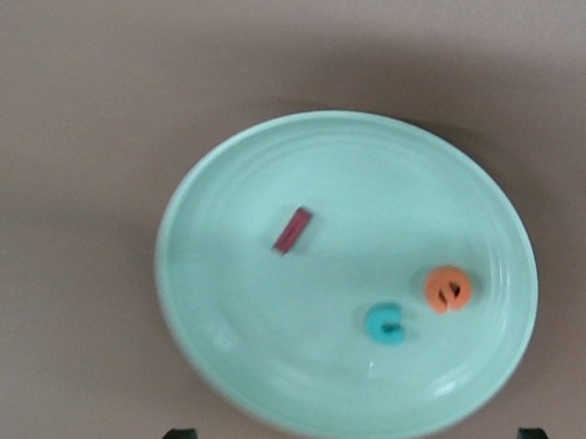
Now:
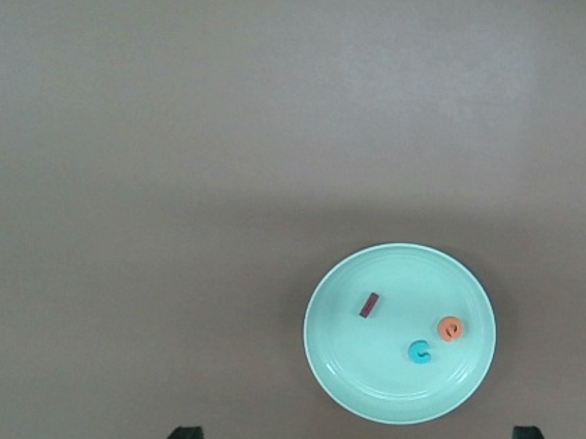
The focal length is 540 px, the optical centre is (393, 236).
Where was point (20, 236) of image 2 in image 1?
out of view
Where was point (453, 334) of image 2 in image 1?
[452, 299]
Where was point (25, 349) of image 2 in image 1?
out of view
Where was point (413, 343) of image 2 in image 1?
[374, 309]
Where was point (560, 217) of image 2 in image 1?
out of view
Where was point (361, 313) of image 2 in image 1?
[278, 244]
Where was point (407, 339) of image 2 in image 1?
[364, 300]
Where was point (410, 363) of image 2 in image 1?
[367, 342]
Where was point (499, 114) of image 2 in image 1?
out of view
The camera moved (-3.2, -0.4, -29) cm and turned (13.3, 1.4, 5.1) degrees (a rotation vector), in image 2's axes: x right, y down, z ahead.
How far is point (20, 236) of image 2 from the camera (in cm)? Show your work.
Match in image 1: out of view, so can't triangulate
Depth ~ 56.9 cm
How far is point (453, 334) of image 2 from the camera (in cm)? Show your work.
Match in image 1: (452, 299)
Lens distortion: small
Corrected for the turn = (452, 299) rotated by (-13.3, -1.4, -5.1) degrees = (453, 426)
Disparity in y = 426 - 334 = 92 px
Pixels from centre = 426 - 236 = 190 px
Depth = (focal length * move down - pixels from centre * move ahead) / disparity = (540 * (-0.4) - 190 * (-29)) / 92 = (-216 - (-5510)) / 92 = 5294 / 92 = 57.5 cm
